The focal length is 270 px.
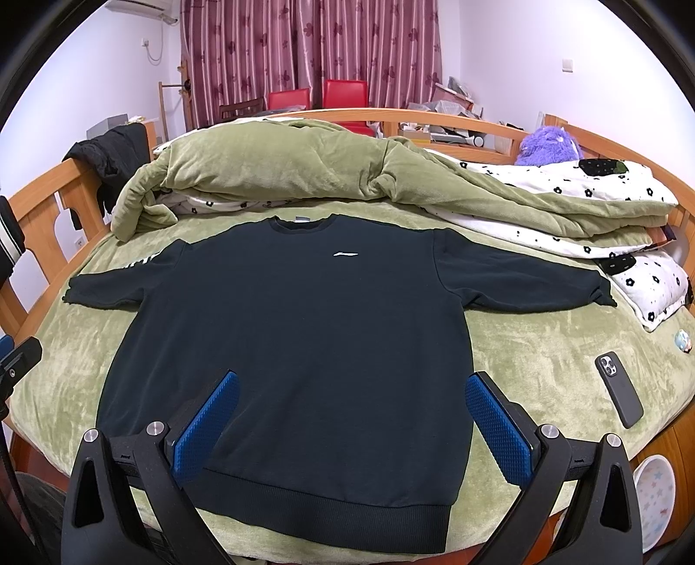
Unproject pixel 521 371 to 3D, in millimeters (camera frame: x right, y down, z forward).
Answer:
(233, 104, 310)

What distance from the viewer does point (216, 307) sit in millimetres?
404

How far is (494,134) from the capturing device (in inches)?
37.15

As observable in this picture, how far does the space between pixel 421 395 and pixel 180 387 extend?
310 millimetres

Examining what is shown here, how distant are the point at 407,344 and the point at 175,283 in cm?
44.4

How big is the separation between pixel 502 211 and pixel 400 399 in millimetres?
540

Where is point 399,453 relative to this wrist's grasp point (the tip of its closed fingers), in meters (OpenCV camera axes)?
(0.047, 0.125, 0.110)

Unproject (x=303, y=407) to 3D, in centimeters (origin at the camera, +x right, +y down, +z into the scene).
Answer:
(-5.6, 12.7, 28.3)

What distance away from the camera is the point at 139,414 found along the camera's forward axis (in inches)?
9.70

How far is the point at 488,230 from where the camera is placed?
0.59 meters

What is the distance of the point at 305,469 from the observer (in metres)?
0.23

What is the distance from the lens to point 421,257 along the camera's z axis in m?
0.50

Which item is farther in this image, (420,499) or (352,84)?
(352,84)

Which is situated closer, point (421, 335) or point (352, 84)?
point (421, 335)

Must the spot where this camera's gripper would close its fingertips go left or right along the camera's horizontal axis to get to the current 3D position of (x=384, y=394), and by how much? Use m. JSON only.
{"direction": "right", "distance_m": 0.035}

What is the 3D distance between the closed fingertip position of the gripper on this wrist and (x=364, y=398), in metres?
0.18

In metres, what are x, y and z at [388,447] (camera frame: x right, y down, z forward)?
(0.037, 0.156, 0.246)

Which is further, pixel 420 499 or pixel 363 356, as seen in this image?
pixel 363 356

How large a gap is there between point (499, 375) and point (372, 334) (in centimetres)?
18.5

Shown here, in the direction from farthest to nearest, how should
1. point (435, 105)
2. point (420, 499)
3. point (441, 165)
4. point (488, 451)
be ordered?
point (435, 105)
point (441, 165)
point (488, 451)
point (420, 499)

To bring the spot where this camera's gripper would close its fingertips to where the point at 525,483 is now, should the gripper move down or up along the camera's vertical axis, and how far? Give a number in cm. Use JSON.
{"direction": "down", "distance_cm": 1.9}

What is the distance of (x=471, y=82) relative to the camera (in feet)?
5.15

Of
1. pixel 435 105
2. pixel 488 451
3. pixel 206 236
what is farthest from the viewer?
pixel 435 105

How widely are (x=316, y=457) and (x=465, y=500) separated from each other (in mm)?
164

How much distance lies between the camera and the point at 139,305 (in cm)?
42.4

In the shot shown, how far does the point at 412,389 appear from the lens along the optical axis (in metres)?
0.29

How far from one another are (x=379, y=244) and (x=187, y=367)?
420 mm
